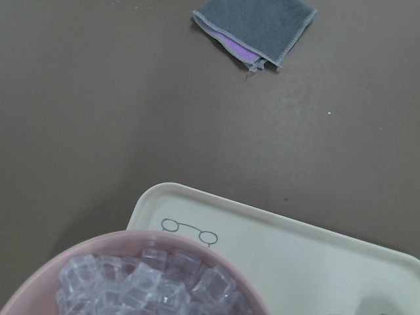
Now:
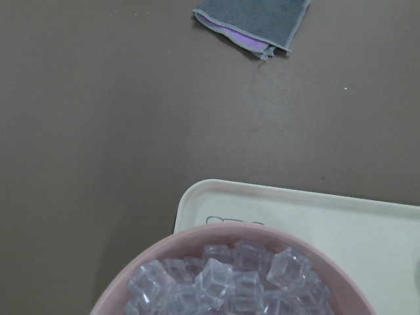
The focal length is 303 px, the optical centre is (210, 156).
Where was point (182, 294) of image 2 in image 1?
[106, 291]
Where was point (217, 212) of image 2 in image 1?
[174, 215]
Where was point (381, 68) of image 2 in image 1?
[371, 97]
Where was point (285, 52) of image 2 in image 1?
[276, 67]
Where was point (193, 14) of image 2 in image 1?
[192, 15]
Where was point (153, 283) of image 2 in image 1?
[80, 277]
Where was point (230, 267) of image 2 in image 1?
[159, 274]
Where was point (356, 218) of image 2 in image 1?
[310, 245]
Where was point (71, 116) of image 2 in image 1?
[55, 99]
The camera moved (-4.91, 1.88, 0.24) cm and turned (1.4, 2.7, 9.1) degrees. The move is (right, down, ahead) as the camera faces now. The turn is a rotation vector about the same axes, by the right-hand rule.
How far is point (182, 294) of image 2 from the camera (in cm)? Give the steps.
Same point in image 1: (106, 291)
Lens distortion: small
With the camera's turn undone = (106, 291) rotated by (-1.4, -2.7, -9.1) degrees = (113, 319)
Shift in x = 113 - 182 = -69 px
Pixels from centre = 113 - 210 = -97 px
Depth = (focal length * move right - pixels from centre * move ahead) / shift = (303 * (-4.91) - (-97) * 0.24) / (-69) = (-1487.73 - (-23.28)) / (-69) = -1464.45 / (-69) = 21.2 cm
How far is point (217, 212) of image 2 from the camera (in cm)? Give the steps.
Same point in image 1: (174, 215)
Lens distortion: small
With the camera's turn undone = (174, 215) rotated by (-1.4, -2.7, -9.1) degrees = (170, 229)
Shift in x = 170 - 217 = -47 px
Pixels from centre = 170 - 210 = -40 px
Depth = (focal length * move right - pixels from centre * move ahead) / shift = (303 * (-4.91) - (-40) * 0.24) / (-47) = (-1487.73 - (-9.6)) / (-47) = -1478.13 / (-47) = 31.4 cm
